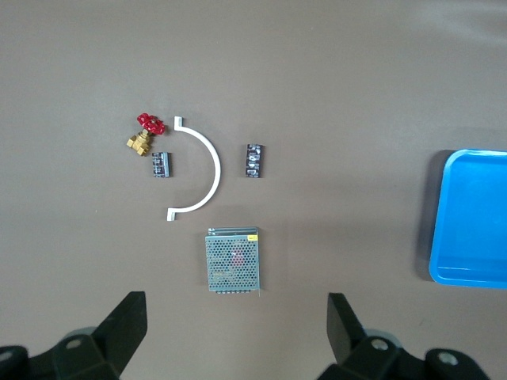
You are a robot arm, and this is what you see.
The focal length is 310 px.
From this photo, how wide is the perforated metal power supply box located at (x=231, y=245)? Close to 9.8 cm.
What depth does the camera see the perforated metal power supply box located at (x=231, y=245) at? The perforated metal power supply box located at (x=231, y=245) sits about 57.8 cm away.
